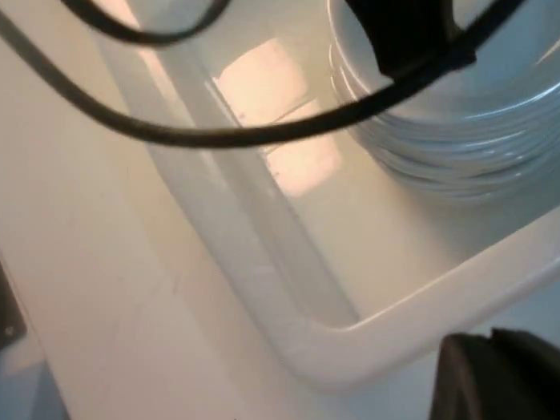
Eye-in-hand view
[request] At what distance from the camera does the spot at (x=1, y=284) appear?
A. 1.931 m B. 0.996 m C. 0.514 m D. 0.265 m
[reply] C
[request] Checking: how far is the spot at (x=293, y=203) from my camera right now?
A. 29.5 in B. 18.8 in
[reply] B
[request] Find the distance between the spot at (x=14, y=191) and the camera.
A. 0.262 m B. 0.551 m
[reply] B
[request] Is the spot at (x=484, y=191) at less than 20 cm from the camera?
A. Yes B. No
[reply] B
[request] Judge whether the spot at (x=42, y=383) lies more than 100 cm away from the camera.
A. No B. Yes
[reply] A
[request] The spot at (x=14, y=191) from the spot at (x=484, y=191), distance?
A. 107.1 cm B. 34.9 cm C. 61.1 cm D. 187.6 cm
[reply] B
